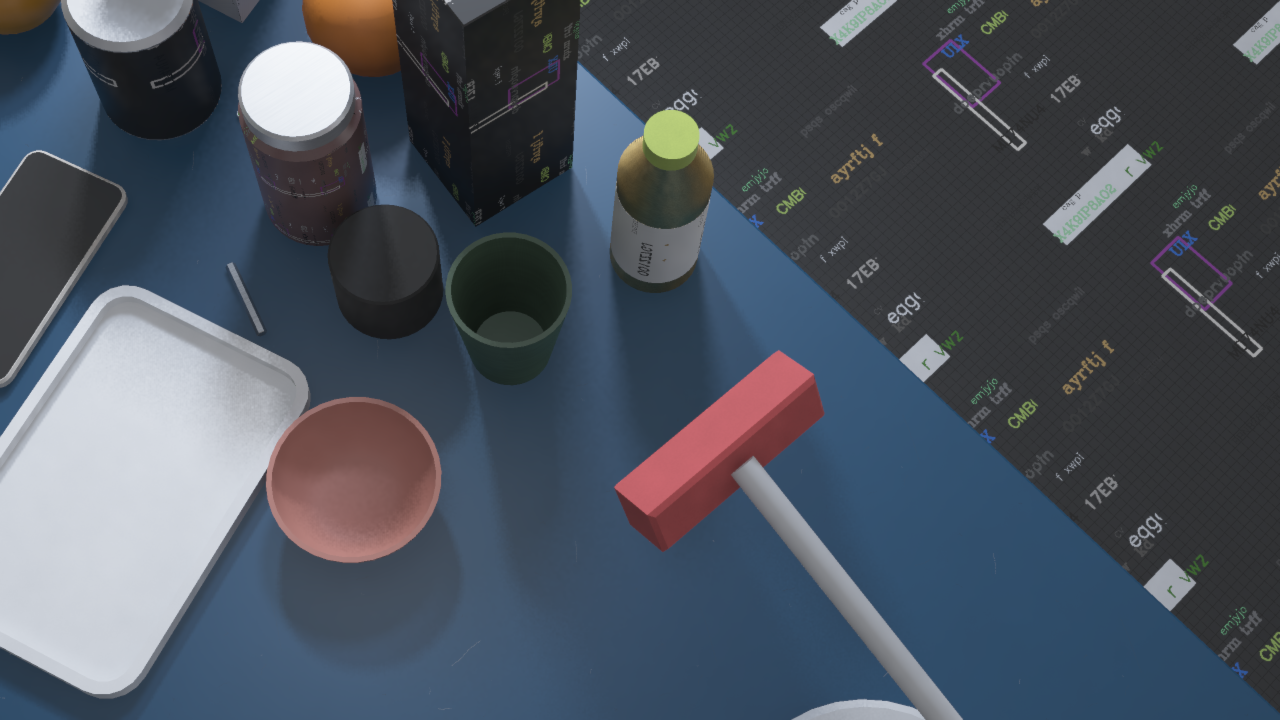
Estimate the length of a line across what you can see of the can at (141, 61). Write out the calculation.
Real size ≈ 7.2 cm
Edge pixels: (90, 77), (209, 41)
Apparent size = √((209 - 90)² + (77 - 41)²) = 124 px
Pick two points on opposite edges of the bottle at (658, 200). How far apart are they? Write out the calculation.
Real size ≈ 5.2 cm
Edge pixels: (615, 193), (707, 208)
Apparent size = √((707 - 615)² + (208 - 193)²) = 93 px
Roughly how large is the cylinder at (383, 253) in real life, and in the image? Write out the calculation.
Real size ≈ 7.9 cm
Edge pixels: (378, 205), (392, 338)
Apparent size = √((392 - 378)² + (338 - 205)²) = 134 px
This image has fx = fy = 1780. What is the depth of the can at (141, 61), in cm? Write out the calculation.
Distance = focal length · real size / apparent size = 1780 · 7.2 / 124 = 103.4 cm
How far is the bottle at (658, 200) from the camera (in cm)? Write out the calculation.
Distance = focal length · real size / apparent size = 1780 · 5.2 / 93 = 99.5 cm
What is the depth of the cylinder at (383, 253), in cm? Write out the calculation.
Distance = focal length · real size / apparent size = 1780 · 7.9 / 134 = 104.9 cm
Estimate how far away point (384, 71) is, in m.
1.093
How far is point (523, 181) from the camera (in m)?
1.080
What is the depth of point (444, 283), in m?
1.076
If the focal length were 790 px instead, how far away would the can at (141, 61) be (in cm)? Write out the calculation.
Distance = focal length · real size / apparent size = 790 · 7.2 / 124 = 45.9 cm
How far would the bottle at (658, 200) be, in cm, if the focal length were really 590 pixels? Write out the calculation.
Distance = focal length · real size / apparent size = 590 · 5.2 / 93 = 33.0 cm
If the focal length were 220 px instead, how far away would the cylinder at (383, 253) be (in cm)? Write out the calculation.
Distance = focal length · real size / apparent size = 220 · 7.9 / 134 = 13.0 cm
